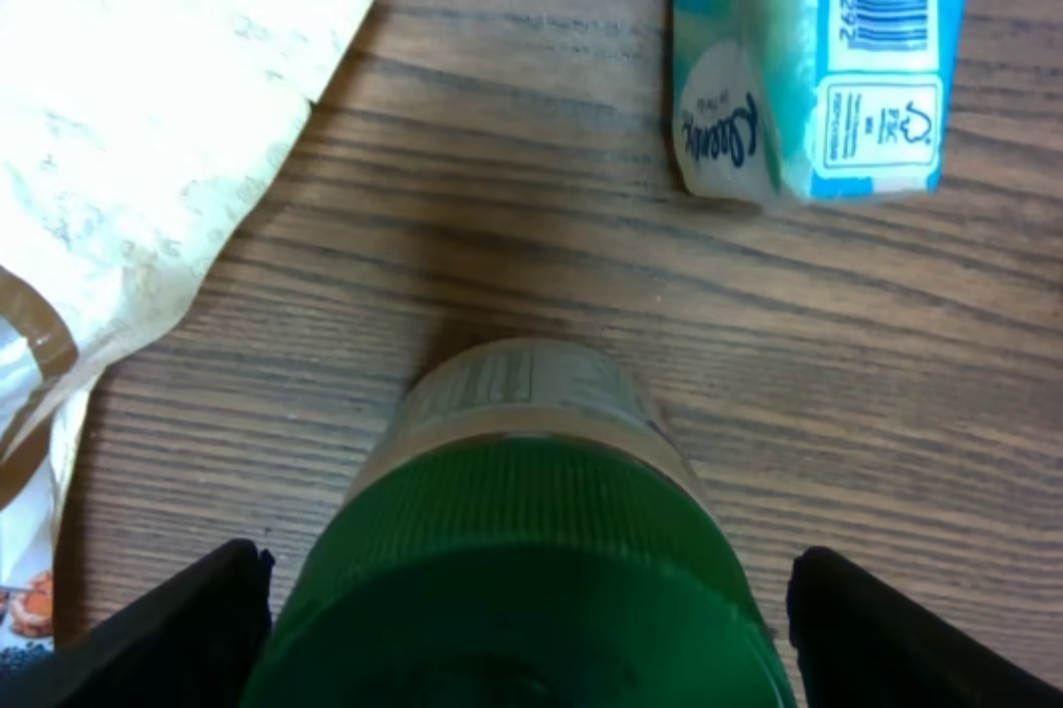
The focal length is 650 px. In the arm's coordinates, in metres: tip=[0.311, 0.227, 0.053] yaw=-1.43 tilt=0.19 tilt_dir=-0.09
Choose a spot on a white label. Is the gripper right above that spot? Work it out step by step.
White label: pixel (880, 111)
Going straight down, the gripper lands at: (537, 431)
Error right in the picture ≈ 0.045 m
Error up in the picture ≈ 0.066 m
Picture right, in the arm's axes = (cos(yaw), sin(yaw)) = (cos(-1.43), sin(-1.43)) = (0.140, -0.990)
Picture up, in the arm's axes = (-sin(yaw), cos(yaw)) = (0.990, 0.140)
Move = error right × picture right + error up × picture up = 0.045 × (0.140, -0.990) + 0.066 × (0.990, 0.140) = (0.072, -0.035) m
Goal = tip + move = (0.311, 0.227) + (0.072, -0.035) = (0.383, 0.192) m
Distance to move = √(0.072² + (-0.035)²) = 0.080 m
Lined up (within 0.02 m)? 0.080 ≥ 0.02, so no
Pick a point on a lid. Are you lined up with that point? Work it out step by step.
Lid: pixel (524, 577)
Going straight down, the gripper lands at: (537, 431)
Error right in the picture ≈ -0.003 m
Error up in the picture ≈ 0.019 m (as if seen from straight overhead; perspective puts the point's pixel below the landing spot)
Picture right, in the arm's axes = (cos(yaw), sin(yaw)) = (cos(-1.43), sin(-1.43)) = (0.140, -0.990)
Picture up, in the arm's axes = (-sin(yaw), cos(yaw)) = (0.990, 0.140)
Move = error right × picture right + error up × picture up = -0.003 × (0.140, -0.990) + 0.019 × (0.990, 0.140) = (0.018, 0.006) m
Goal = tip + move = (0.311, 0.227) + (0.018, 0.006) = (0.329, 0.233) m
Distance to move = √(0.018² + 0.006²) = 0.019 m
Lined up (within 0.02 m)? 0.019 < 0.02, so yes
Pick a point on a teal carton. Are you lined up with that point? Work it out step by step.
Teal carton: pixel (814, 69)
Going straight down, the gripper lands at: (537, 431)
Error right in the picture ≈ 0.034 m
Error up in the picture ≈ 0.072 m
Picture right, in the arm's axes = (cos(yaw), sin(yaw)) = (cos(-1.43), sin(-1.43)) = (0.140, -0.990)
Picture up, in the arm's axes = (-sin(yaw), cos(yaw)) = (0.990, 0.140)
Move = error right × picture right + error up × picture up = 0.034 × (0.140, -0.990) + 0.072 × (0.990, 0.140) = (0.076, -0.024) m
Goal = tip + move = (0.311, 0.227) + (0.076, -0.024) = (0.387, 0.203) m
Distance to move = √(0.076² + (-0.024)²) = 0.080 m
Lined up (within 0.02 m)? 0.080 ≥ 0.02, so no
